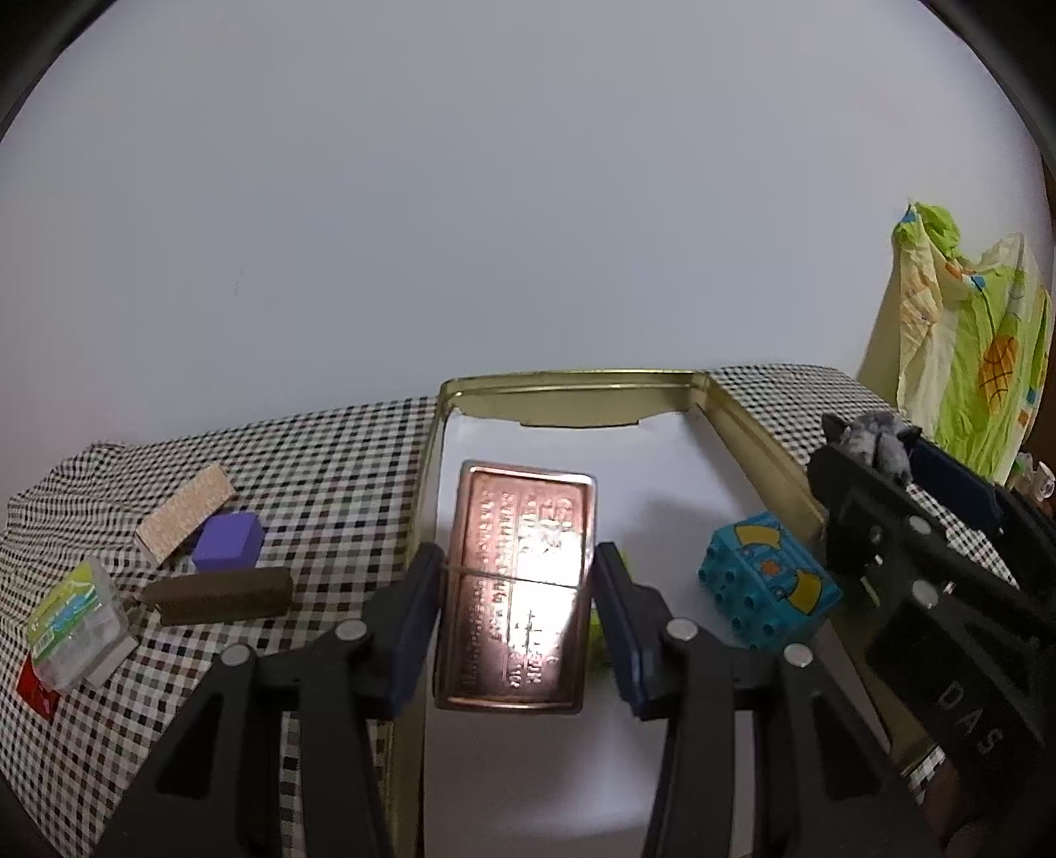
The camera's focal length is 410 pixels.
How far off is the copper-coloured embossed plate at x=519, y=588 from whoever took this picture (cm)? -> 10.4 cm
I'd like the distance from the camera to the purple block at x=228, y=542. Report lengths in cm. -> 17.8 cm
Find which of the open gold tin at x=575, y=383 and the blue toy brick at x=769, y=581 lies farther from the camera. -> the open gold tin
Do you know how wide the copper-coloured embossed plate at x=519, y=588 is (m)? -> 0.039 m
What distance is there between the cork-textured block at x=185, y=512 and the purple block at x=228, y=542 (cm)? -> 3.8 cm
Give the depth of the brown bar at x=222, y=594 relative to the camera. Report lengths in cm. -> 14.6 cm
